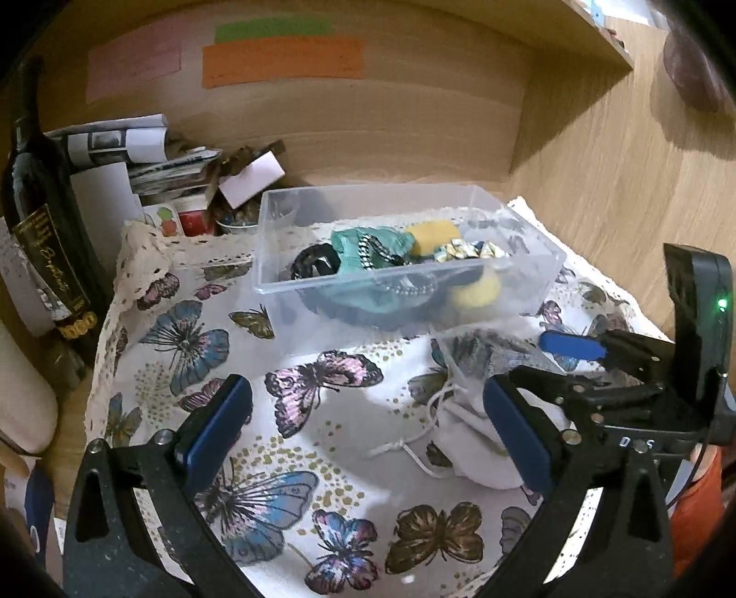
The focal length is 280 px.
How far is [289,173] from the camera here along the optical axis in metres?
0.35

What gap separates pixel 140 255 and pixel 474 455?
31.9cm

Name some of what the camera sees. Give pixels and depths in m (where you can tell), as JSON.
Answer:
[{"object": "dark wine bottle", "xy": [42, 221]}, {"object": "see-through drawstring pouch", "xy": [474, 359]}, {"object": "clear plastic box", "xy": [520, 285]}, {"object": "teal scrunchie", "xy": [347, 248], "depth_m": 0.221}, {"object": "yellow sponge", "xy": [435, 232], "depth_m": 0.299}]

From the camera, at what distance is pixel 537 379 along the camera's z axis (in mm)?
137

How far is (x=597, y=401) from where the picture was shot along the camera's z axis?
10.0cm

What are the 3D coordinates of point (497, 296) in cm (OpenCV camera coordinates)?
(11.0, -0.1, 22.3)

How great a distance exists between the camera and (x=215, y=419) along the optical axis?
2.90 inches

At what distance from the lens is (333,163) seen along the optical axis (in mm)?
369

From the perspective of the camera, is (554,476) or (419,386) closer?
(554,476)

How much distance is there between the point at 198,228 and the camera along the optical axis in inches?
9.88

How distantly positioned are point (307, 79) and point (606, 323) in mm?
446

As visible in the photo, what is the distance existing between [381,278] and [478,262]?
73mm

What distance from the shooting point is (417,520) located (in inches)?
4.49

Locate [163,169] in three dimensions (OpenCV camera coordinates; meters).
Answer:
(-0.190, -0.119, 0.192)

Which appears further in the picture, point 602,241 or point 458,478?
point 602,241

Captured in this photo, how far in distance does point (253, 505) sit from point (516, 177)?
1.972 ft

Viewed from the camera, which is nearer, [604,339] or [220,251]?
[604,339]

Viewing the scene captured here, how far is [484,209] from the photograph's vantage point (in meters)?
0.31
